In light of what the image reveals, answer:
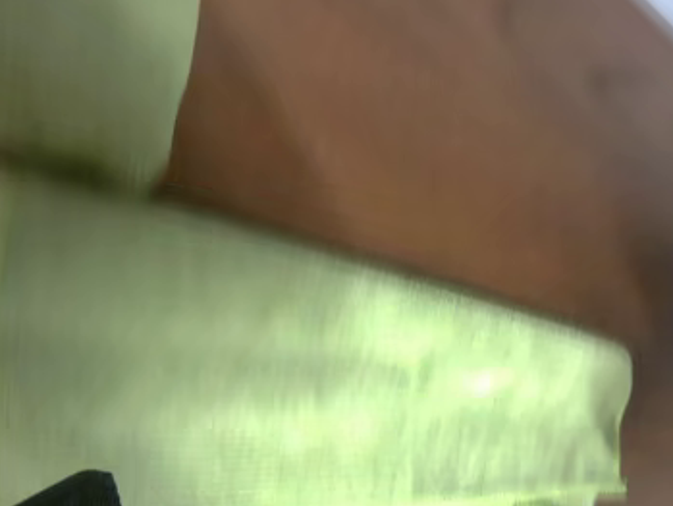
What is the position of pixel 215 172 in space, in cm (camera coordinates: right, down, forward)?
(-3.9, -2.6, 21.2)

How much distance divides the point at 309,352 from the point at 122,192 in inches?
3.21

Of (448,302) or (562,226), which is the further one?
(562,226)

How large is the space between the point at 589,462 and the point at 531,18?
0.833 feet

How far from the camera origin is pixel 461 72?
30.7 centimetres

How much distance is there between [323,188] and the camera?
240mm

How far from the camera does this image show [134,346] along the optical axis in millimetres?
186

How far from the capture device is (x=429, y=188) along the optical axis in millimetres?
279

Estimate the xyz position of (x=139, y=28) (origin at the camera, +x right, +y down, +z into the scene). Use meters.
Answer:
(-0.051, -0.059, 0.174)

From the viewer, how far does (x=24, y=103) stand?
0.527 feet

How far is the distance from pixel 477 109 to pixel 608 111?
0.490 feet

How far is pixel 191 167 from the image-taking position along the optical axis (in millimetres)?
207

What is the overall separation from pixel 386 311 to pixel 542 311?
4.49 inches

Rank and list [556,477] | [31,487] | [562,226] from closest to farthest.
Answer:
[31,487], [556,477], [562,226]

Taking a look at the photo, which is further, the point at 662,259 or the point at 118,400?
the point at 662,259

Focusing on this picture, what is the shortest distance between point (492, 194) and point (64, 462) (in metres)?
0.221

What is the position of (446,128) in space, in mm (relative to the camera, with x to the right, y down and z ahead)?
(52, -58, 293)

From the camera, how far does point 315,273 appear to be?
9.10 inches

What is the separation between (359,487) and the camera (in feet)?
0.750

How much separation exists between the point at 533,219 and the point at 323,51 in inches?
5.83

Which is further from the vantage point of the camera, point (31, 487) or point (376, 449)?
point (376, 449)

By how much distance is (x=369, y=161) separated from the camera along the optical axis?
258 millimetres

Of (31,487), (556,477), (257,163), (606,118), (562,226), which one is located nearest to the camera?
(31,487)
